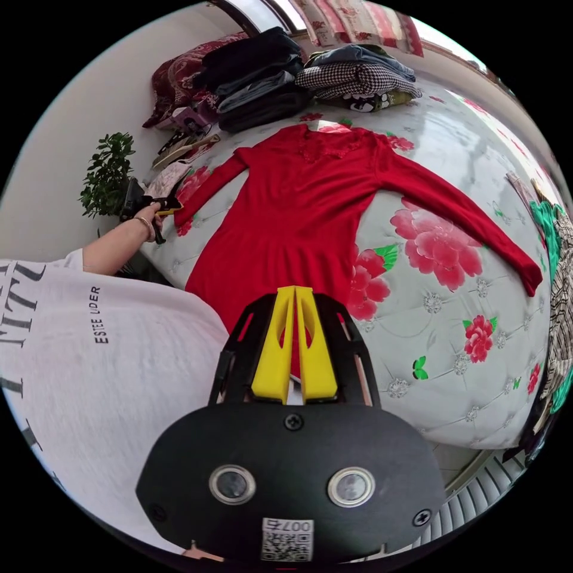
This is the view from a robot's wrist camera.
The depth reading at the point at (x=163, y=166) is 70.5 centimeters.
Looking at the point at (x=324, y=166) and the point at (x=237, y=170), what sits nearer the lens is the point at (x=324, y=166).
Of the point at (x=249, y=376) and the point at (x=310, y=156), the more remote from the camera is the point at (x=310, y=156).
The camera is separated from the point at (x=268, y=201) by 37.5 centimeters.
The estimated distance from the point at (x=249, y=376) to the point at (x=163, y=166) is 128.8 centimeters.
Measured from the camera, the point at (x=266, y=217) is 36.7 centimeters away.
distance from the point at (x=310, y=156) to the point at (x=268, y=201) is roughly 18.2 centimeters
